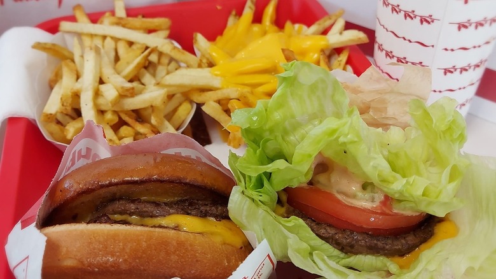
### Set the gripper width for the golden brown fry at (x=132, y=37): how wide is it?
0.3 inches.

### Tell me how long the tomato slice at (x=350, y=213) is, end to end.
2.9 inches.

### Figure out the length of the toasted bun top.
4.3 inches.

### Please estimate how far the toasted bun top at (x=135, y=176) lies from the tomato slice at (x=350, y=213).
4.9 inches.

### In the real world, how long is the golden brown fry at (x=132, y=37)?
4.8 inches.

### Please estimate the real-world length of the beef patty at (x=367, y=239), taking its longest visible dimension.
3.3 inches.

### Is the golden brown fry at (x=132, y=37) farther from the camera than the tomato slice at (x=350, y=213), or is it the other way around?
The golden brown fry.

